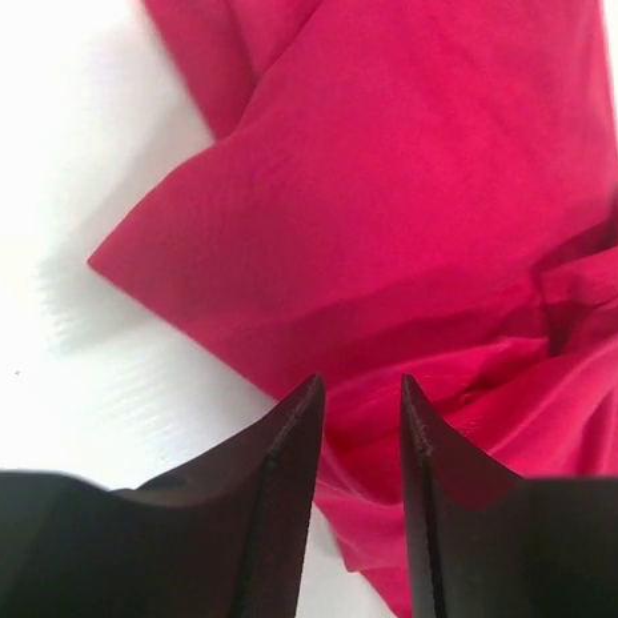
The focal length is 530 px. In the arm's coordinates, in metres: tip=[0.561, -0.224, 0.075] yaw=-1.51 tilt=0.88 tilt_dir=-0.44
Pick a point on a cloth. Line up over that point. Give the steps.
Cloth: pixel (404, 203)
Going straight down, the gripper lands at: (303, 356)
Error right in the image ~ 0.036 m
Error up in the image ~ 0.055 m
Image right, in the arm's axes = (cos(yaw), sin(yaw)) = (cos(-1.51), sin(-1.51)) = (0.061, -0.998)
Image up, in the arm's axes = (-sin(yaw), cos(yaw)) = (0.998, 0.061)
Move = error right * image right + error up * image up = 0.036 * (0.061, -0.998) + 0.055 * (0.998, 0.061) = (0.057, -0.033) m
New position = tip + move = (0.561, -0.224) + (0.057, -0.033) = (0.618, -0.257) m
Distance to move = sqrt(0.057**2 + (-0.033)**2) = 0.066 m
Lined up to begin with (within 0.02 m)? 0.066 >= 0.02, so no
